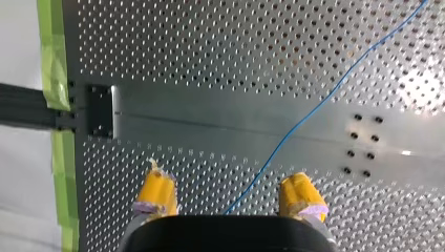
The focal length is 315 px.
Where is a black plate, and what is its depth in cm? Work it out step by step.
Position in the image: (99, 111)
Edge pixels: (99, 85), (99, 136)
Size in pixels = 136 − 85 = 51 px
Actual size ≈ 9.5 cm
Distance = focal length × actual size ÷ size in pixels = 315 × 9.5 ÷ 51 = 58.7 cm
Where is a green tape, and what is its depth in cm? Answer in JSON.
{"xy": [52, 63], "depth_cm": 57.5}
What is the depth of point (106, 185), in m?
0.622
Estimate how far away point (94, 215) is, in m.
0.647
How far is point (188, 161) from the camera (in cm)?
57.2
